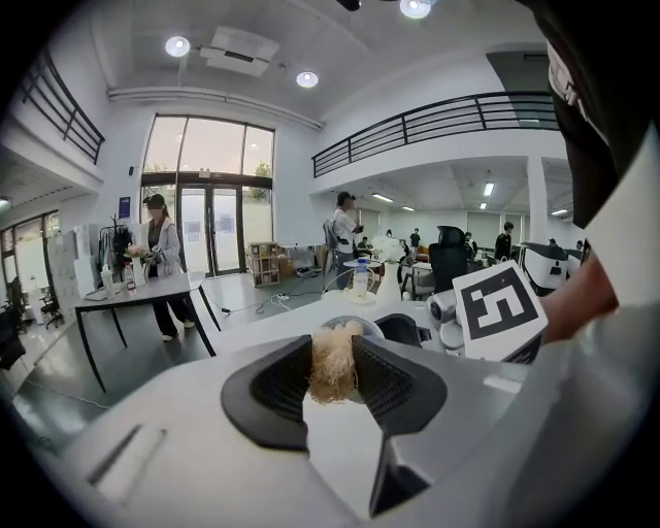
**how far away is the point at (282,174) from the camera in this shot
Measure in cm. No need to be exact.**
404 centimetres

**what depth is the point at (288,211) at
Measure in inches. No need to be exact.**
170 inches

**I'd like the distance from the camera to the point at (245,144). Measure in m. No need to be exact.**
3.44 metres

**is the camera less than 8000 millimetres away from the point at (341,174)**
yep

